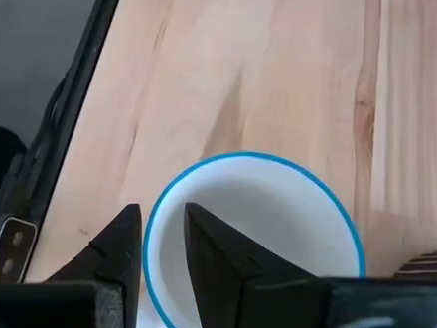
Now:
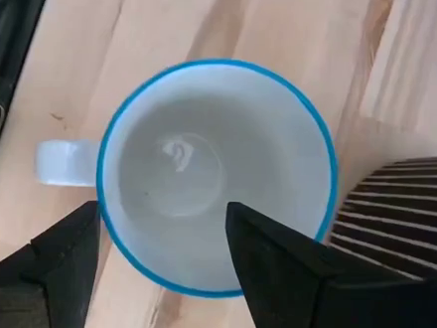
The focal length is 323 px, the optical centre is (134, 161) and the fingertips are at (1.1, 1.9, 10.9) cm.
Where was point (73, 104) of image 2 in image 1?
[99, 218]
